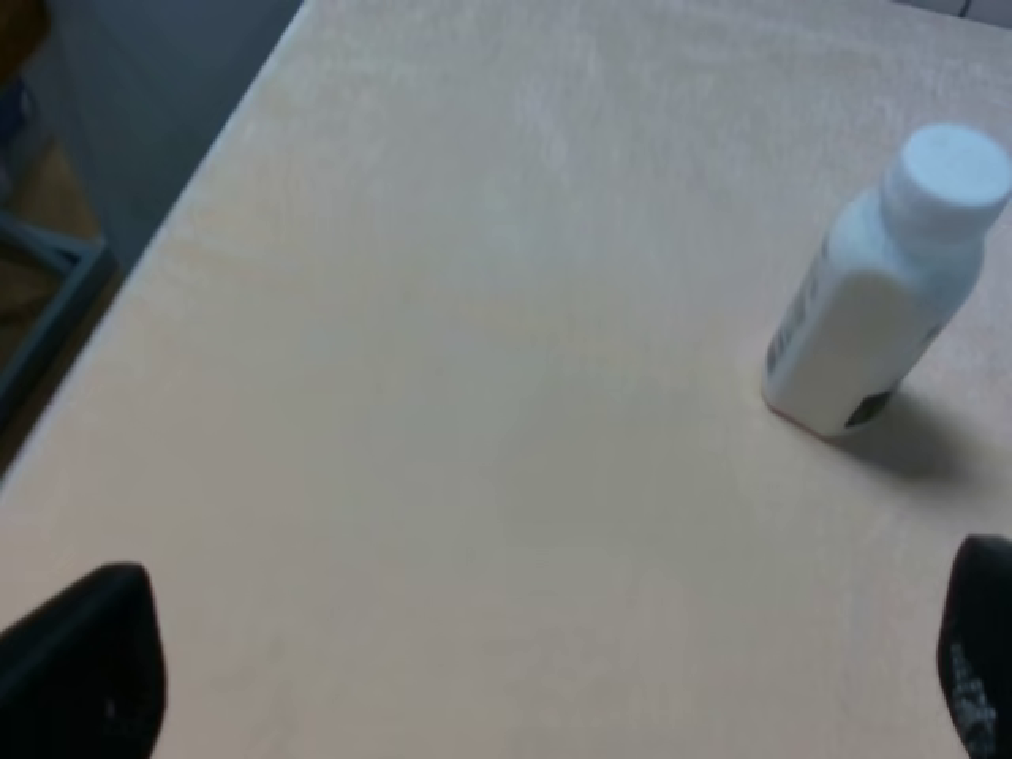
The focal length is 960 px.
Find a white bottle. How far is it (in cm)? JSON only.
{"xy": [878, 291], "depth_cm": 35.6}
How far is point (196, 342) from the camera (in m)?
0.442
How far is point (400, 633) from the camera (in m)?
0.369
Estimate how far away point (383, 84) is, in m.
0.569
